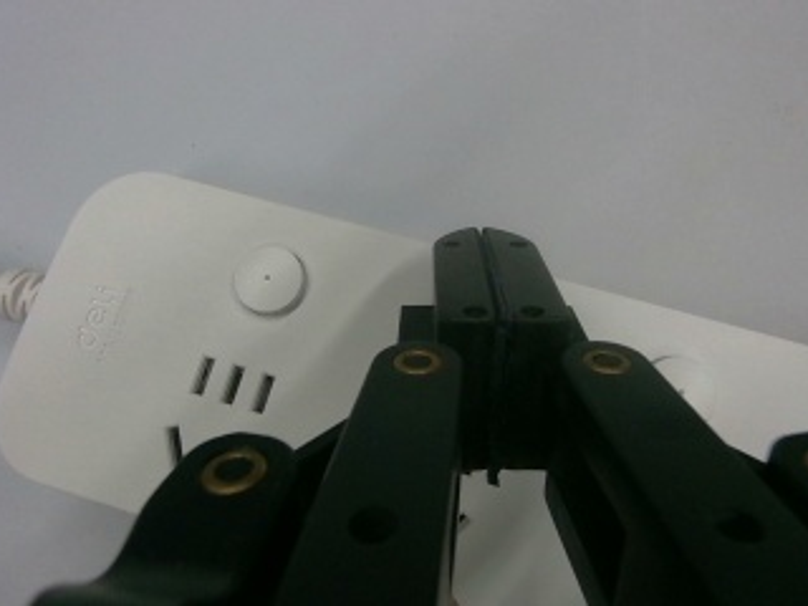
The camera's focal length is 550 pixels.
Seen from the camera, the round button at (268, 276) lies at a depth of 11.2 centimeters.
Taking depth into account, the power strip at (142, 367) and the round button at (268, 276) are 3.1 centimeters apart.
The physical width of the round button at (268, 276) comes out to 1.4 centimeters.
